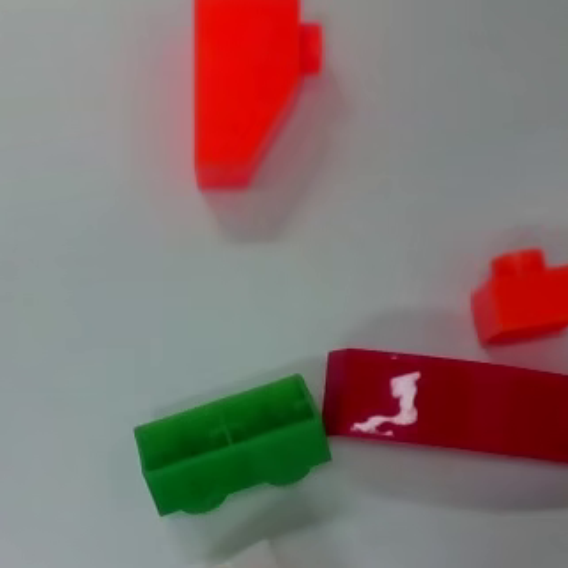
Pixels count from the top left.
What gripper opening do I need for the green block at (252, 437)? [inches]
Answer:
0.6
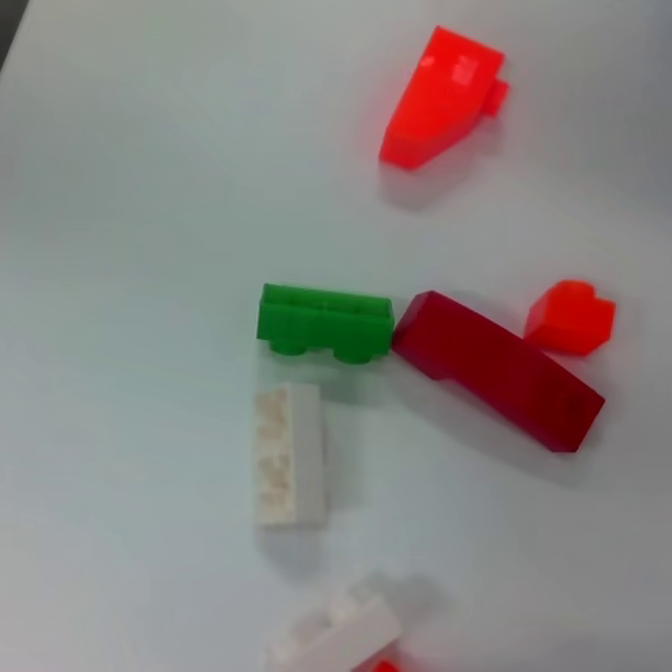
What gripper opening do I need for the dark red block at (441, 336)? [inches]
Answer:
0.6
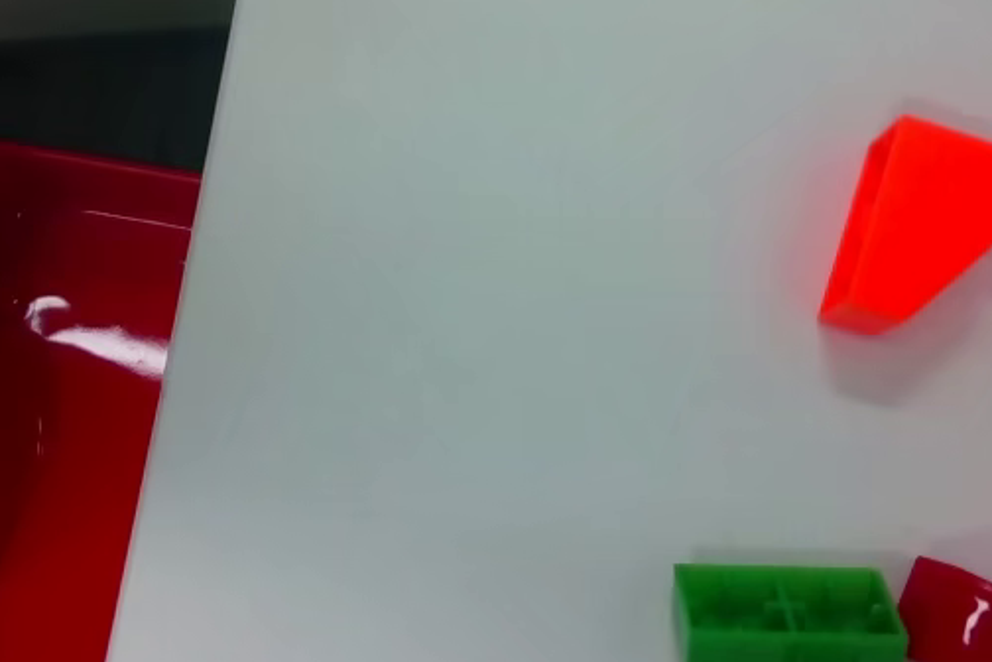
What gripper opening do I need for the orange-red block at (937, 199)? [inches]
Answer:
0.8
